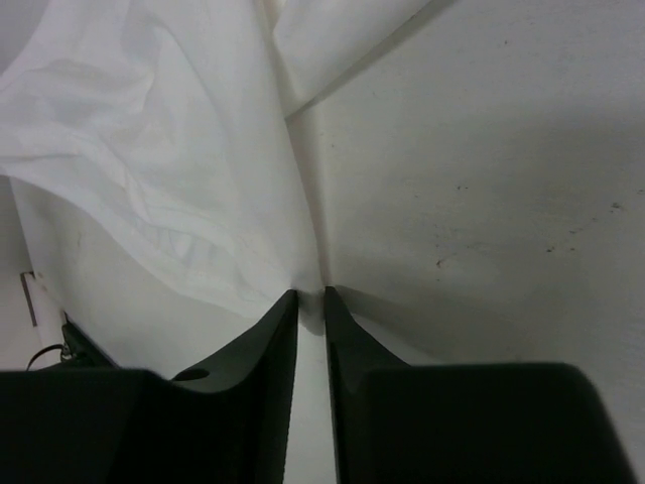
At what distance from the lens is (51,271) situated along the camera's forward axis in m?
0.50

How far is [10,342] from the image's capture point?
25.04 inches

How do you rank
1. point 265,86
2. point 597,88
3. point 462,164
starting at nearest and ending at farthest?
point 597,88 < point 462,164 < point 265,86

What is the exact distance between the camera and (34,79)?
0.26 m

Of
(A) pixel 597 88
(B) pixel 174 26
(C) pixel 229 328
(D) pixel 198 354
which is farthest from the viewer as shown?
(D) pixel 198 354

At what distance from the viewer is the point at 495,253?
0.11 meters

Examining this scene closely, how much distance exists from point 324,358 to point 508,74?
0.403ft

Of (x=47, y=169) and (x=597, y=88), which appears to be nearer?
(x=597, y=88)

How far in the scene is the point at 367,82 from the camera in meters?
0.12

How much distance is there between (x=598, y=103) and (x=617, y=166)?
1.4 cm

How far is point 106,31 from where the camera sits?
0.21 m

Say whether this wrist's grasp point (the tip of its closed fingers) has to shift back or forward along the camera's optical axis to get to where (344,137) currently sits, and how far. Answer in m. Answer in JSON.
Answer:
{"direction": "back", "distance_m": 0.018}

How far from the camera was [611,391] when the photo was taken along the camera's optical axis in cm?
9.5

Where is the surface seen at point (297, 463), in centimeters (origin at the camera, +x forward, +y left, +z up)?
(20.1, 1.4, -11.1)

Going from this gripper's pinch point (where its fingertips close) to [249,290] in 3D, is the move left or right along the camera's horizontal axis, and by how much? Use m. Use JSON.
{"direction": "left", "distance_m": 0.029}

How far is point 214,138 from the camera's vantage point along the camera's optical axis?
0.548ft

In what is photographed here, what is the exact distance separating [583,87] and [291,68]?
8.2cm

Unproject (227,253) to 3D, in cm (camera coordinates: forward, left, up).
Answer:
(18.4, 4.5, -0.4)

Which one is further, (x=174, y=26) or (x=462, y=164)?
(x=174, y=26)

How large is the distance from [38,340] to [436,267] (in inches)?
30.24

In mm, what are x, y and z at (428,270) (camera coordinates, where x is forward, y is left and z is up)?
(121, -32, -8)

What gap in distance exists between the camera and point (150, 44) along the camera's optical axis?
0.18m

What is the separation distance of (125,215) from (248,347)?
0.19 meters

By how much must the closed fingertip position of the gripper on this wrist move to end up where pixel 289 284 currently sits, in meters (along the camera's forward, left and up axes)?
(0.010, 0.009, 0.003)

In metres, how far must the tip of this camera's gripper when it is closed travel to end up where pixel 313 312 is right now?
0.01
